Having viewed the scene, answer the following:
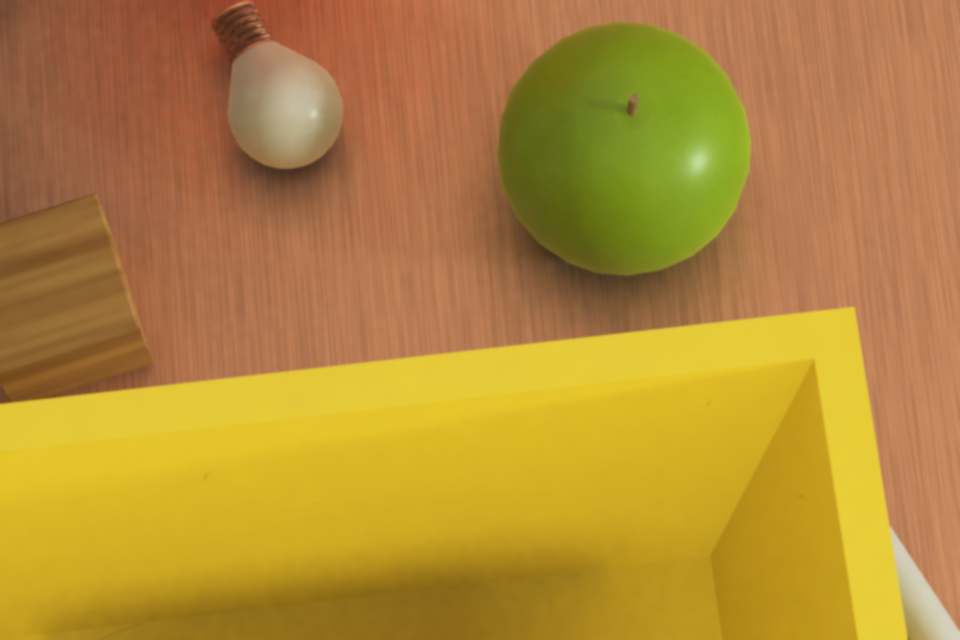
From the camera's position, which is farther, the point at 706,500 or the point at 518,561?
the point at 518,561

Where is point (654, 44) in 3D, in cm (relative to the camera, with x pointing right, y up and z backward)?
(4.5, 7.2, -75.6)

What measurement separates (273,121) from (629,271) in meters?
0.10

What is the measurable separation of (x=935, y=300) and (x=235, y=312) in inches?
7.57

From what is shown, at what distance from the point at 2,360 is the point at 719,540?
0.19 metres

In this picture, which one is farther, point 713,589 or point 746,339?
point 713,589

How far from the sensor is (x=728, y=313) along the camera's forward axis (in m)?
0.80

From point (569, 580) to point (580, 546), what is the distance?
3.7 centimetres

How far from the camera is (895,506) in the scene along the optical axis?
0.78 m

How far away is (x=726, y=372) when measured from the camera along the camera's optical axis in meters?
0.57

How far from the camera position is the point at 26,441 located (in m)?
0.56

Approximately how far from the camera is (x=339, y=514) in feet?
2.16

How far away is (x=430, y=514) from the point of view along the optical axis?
673 mm

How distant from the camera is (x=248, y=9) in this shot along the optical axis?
2.607 feet

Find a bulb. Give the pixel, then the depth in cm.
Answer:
(275,93), 77.7 cm

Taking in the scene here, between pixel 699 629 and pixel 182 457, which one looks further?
pixel 699 629

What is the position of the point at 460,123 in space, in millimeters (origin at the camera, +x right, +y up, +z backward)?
(-5, 55, -809)

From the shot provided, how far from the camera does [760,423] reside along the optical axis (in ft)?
2.03
